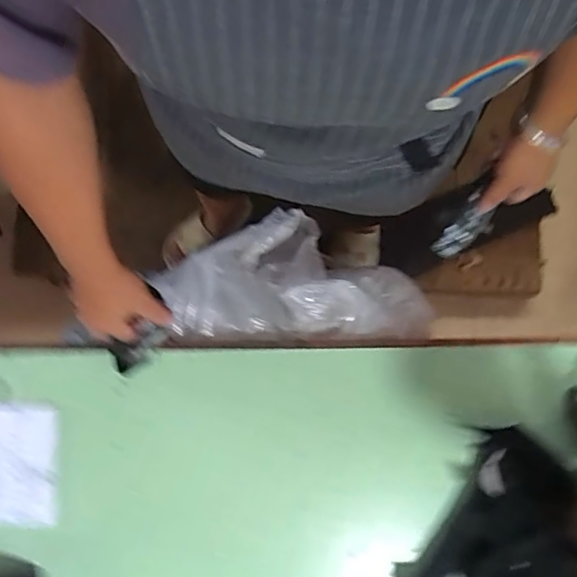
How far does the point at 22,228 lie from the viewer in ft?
4.610

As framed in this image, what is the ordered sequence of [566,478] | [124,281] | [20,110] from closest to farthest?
[20,110] → [124,281] → [566,478]

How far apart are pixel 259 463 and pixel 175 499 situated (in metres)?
0.120

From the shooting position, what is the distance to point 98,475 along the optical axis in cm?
69.0

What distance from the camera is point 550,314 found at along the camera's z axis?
1415mm

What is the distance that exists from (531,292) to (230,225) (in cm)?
75.4

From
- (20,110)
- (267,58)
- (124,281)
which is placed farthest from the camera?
(124,281)

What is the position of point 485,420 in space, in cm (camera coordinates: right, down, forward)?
(25.9, 17.4, 69.3)

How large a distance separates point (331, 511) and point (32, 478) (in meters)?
0.402

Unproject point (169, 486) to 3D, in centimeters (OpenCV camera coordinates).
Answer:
(-15.7, 26.2, 69.6)

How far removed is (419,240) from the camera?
1.356 m

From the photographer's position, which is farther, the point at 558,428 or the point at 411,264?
the point at 411,264

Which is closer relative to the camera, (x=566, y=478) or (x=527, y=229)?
(x=566, y=478)

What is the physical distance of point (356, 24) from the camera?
9.43 inches

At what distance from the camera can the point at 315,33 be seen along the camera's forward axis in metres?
0.249

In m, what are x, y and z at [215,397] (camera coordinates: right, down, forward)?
(-0.100, 0.149, 0.721)

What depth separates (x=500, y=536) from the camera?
0.623 m

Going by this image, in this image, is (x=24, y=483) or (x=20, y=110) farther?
(x=24, y=483)

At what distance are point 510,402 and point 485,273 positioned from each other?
68.2cm

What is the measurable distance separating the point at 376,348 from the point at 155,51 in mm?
544

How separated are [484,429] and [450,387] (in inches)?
2.65

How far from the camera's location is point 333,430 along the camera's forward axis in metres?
0.708

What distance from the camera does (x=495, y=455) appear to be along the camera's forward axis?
65.9 cm
